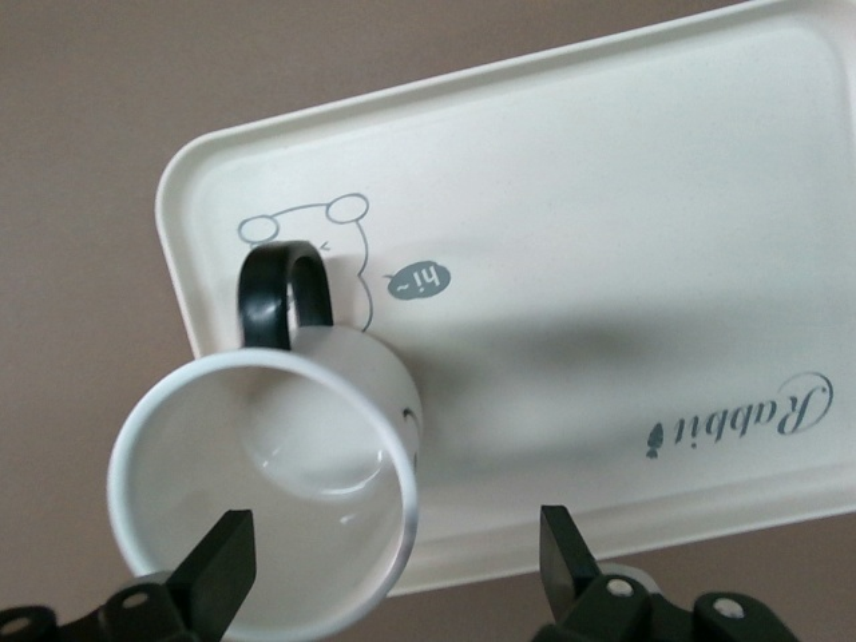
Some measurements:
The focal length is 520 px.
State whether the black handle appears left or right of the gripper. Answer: Left.
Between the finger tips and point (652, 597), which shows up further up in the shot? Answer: The finger tips.
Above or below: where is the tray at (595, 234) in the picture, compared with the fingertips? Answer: Above.
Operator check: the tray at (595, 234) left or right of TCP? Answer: Right.
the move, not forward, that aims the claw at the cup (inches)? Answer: Left: 2.2 inches; up: 0.4 inches.
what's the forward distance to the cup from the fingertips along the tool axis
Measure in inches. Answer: About 3.0 inches.
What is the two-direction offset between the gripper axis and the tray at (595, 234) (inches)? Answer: Right: 3.2 inches; up: 3.8 inches.
